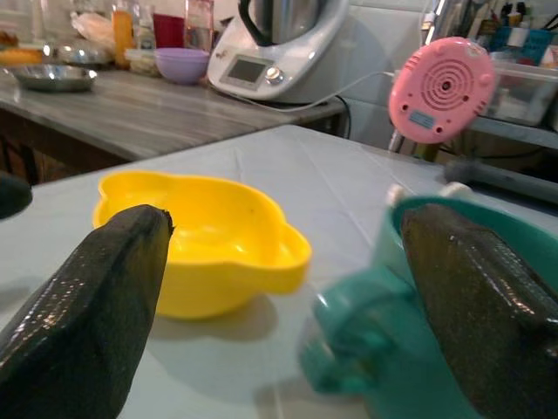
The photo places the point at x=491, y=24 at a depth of 676 mm.
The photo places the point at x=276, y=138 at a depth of 603 mm.
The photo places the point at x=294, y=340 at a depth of 207 mm.
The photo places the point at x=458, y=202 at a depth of 178 mm.
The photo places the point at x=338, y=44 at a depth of 841 mm.
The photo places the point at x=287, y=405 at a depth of 170 mm.
